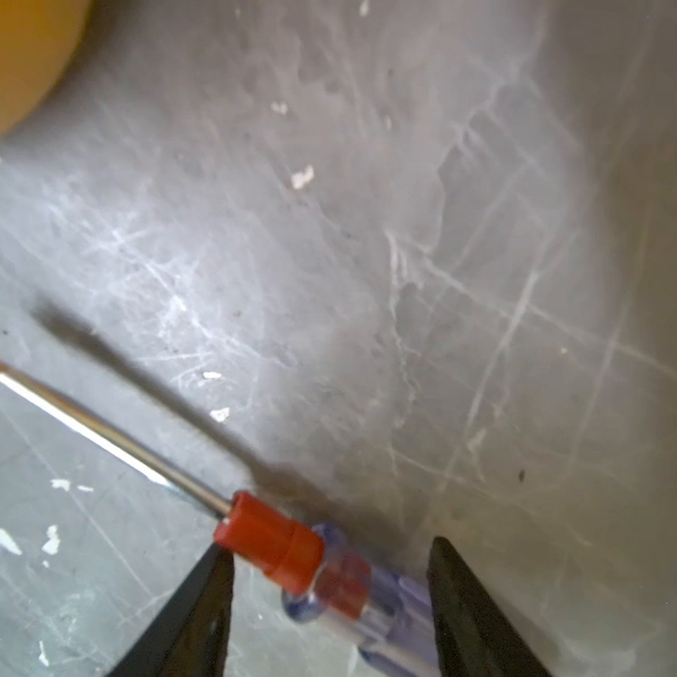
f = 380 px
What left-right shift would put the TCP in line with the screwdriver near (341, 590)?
0.5 cm to the right

